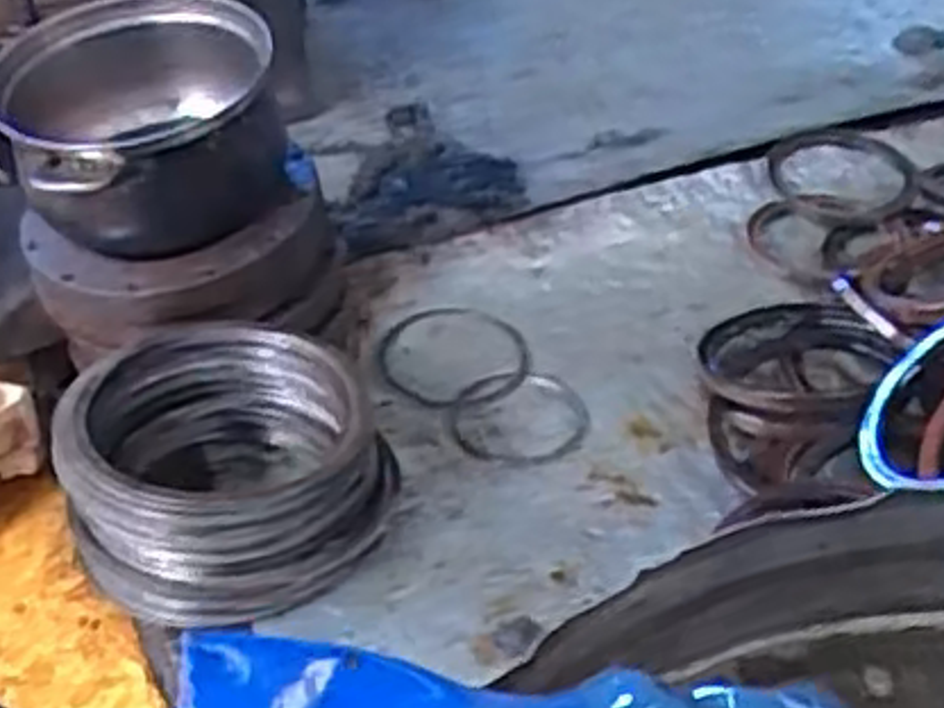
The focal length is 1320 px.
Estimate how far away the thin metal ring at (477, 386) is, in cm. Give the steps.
Endpoints: (375, 366), (528, 347)
Physical span ≈ 13.9 cm
Span in pixels = √((528 − 375)² + (366 − 347)²) = 154 px
Distance from the camera = focal length × physical span / span in pixels = 1320 × 13.9 / 154 = 119.1 cm
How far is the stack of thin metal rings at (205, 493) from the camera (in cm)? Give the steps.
Endpoints: (53, 471), (401, 471)
Physical span ≈ 26.0 cm
Span in pixels = 401 − 53 = 348 px
Distance from the camera = focal length × physical span / span in pixels = 1320 × 26.0 / 348 = 98.6 cm
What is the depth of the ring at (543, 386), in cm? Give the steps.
Endpoints: (458, 449), (580, 396)
Physical span ≈ 11.3 cm
Span in pixels = √((580 − 458)² + (449 − 396)²) = 133 px
Distance from the camera = focal length × physical span / span in pixels = 1320 × 11.3 / 133 = 112.2 cm
